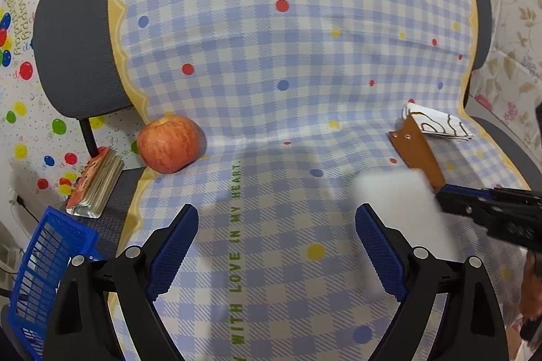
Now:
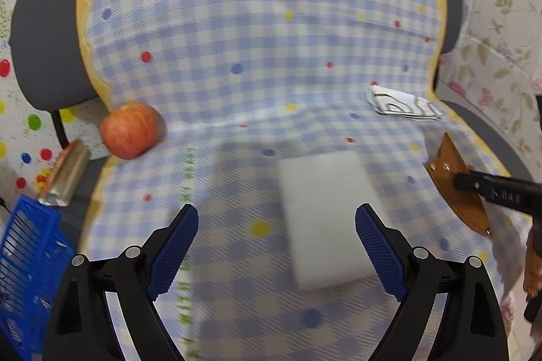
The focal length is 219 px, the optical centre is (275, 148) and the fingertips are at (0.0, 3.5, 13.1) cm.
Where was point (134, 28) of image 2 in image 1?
[175, 39]
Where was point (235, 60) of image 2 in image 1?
[282, 76]
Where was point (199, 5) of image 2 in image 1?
[247, 18]
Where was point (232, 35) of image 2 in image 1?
[279, 51]
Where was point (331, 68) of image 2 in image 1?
[373, 87]
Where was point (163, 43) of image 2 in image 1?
[207, 56]
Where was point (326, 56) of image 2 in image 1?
[369, 74]
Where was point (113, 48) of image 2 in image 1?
[151, 58]
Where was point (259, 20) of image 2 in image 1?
[307, 36]
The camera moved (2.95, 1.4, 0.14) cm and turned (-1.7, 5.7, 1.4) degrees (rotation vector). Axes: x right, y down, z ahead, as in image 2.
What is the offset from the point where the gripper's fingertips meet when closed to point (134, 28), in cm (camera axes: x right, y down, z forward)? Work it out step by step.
Match in image 1: (175, 39)
Lens distortion: too large to triangulate
Depth by eye ≈ 18.8 cm
Right of the camera ≈ -16.4 cm
Down from the camera ≈ -14.0 cm
From the fingertips = (right, down, depth) − fingertips = (-16.4, -14.0, 18.8) − (0.0, 3.5, 13.1) = (-16.4, -17.5, 5.7) cm
Between the fingers? no
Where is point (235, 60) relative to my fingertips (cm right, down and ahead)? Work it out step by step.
Match in image 1: (282, 76)
Lens distortion: too large to triangulate
Depth by eye ≈ 25.0 cm
Right of the camera ≈ -4.9 cm
Down from the camera ≈ -10.8 cm
From the fingertips = (right, down, depth) − fingertips = (-4.9, -10.8, 25.0) − (0.0, 3.5, 13.1) = (-4.9, -14.3, 11.9) cm
Between the fingers? no
